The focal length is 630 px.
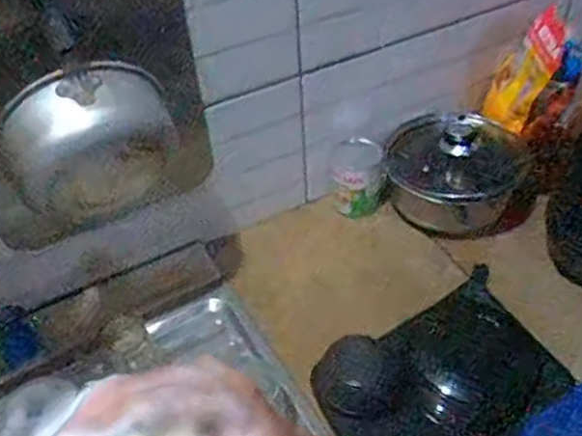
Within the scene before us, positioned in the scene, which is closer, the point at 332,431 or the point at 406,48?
the point at 332,431

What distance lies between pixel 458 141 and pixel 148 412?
73.6 cm

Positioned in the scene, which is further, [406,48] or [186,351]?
[406,48]

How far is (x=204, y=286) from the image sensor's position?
37.67 inches

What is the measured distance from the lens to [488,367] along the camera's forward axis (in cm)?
75.5

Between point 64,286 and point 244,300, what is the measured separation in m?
0.261

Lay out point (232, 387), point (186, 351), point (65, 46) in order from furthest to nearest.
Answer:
point (186, 351) > point (65, 46) > point (232, 387)

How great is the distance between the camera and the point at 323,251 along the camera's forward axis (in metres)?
0.981

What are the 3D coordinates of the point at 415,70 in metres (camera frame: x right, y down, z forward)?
(0.197, -0.233, 1.004)

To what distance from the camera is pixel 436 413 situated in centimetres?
74.4

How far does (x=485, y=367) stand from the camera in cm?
75.7

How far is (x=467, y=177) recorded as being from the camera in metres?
0.946

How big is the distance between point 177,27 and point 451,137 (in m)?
0.411

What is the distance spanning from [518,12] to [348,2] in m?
0.261

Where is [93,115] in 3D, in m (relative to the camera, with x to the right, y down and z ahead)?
(-0.195, -0.101, 0.635)

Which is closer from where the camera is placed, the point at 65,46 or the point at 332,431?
the point at 65,46

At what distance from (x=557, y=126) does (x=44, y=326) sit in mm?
768

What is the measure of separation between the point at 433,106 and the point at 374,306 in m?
0.353

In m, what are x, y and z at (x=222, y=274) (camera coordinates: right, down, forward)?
(-0.104, 0.086, 0.966)

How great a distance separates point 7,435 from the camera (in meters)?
0.745

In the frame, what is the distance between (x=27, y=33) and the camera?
2.061 ft

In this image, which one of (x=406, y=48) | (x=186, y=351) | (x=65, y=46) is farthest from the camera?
(x=406, y=48)

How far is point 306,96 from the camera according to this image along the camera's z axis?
0.908 m
